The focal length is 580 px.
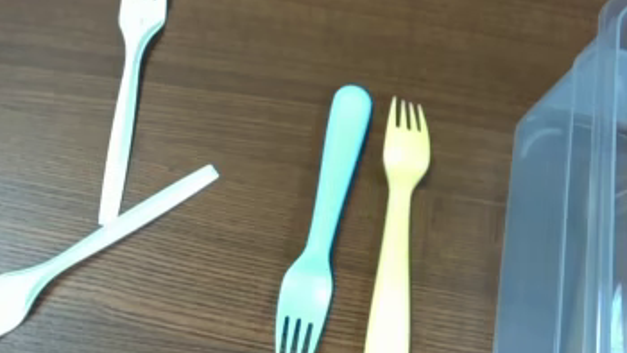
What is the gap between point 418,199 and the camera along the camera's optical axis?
32.7 cm

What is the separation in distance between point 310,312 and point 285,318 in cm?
1.3

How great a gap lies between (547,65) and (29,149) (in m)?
0.309

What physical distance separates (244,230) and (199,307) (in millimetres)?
46

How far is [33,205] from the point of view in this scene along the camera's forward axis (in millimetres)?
288

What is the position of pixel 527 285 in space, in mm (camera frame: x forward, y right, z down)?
(294, 104, 54)

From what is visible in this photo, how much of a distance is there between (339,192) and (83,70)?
15.9 centimetres

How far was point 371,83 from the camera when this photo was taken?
1.145ft

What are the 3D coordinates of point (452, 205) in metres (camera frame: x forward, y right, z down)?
(0.329, 0.075, 0.016)

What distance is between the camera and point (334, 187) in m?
0.316

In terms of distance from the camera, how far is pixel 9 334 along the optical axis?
264mm

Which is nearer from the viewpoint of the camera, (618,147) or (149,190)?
(149,190)

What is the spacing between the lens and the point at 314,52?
350 millimetres

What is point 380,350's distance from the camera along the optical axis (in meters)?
0.289

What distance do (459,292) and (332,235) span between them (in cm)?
7.3

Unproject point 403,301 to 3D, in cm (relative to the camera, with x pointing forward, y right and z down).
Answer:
(30.0, 4.5, 6.4)

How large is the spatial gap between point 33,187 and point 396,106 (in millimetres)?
207

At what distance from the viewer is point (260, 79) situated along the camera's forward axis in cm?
33.7

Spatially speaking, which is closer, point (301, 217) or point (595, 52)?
point (595, 52)

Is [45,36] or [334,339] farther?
[45,36]

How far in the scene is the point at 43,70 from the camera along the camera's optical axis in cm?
31.6

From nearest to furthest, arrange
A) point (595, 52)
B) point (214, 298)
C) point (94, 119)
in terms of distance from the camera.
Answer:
point (595, 52) < point (214, 298) < point (94, 119)

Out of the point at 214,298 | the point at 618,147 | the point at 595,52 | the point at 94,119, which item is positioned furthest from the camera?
the point at 618,147
